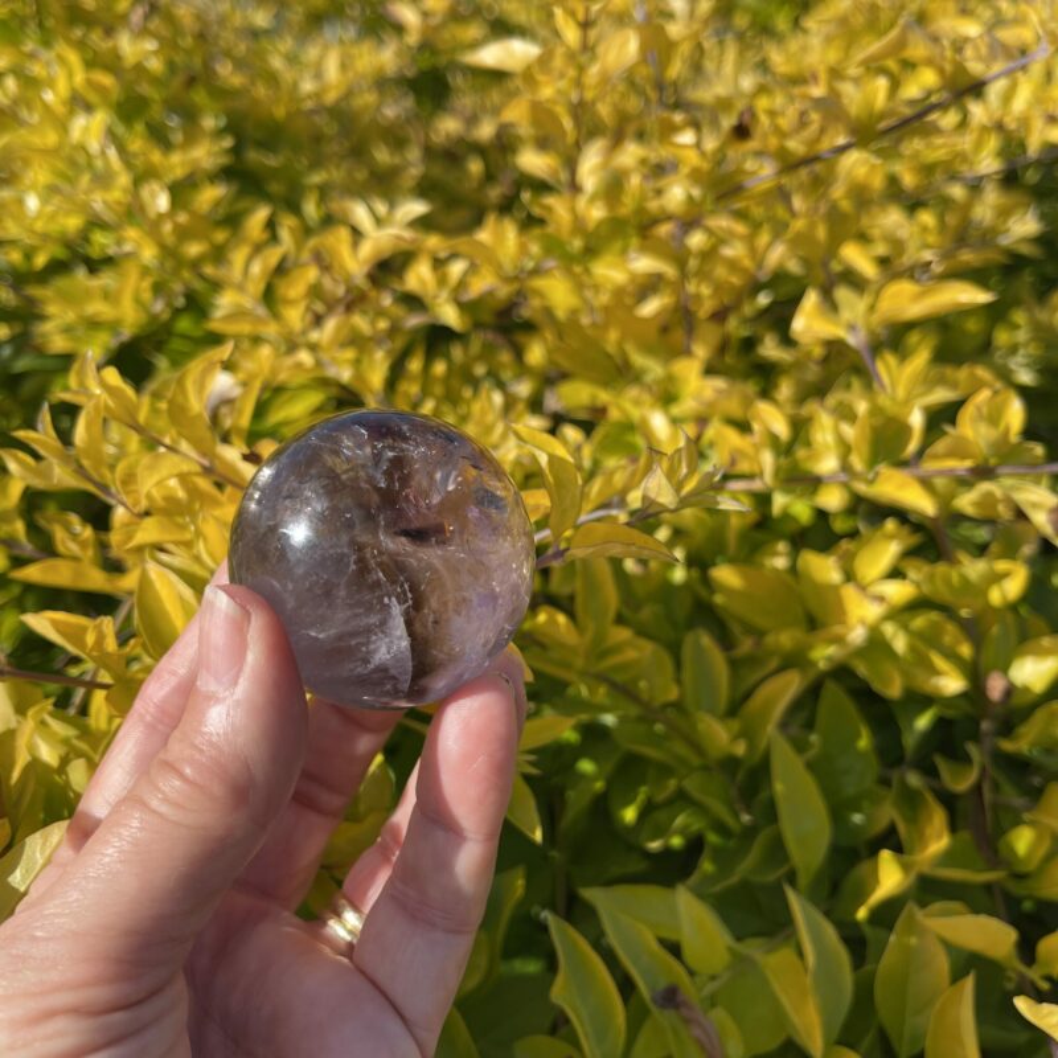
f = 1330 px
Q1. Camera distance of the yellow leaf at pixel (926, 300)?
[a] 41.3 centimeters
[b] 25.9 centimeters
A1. [a]

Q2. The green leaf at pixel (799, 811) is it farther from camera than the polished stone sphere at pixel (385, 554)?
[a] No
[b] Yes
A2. [b]

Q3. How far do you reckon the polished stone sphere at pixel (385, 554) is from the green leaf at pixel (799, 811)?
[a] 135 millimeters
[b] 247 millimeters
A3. [a]

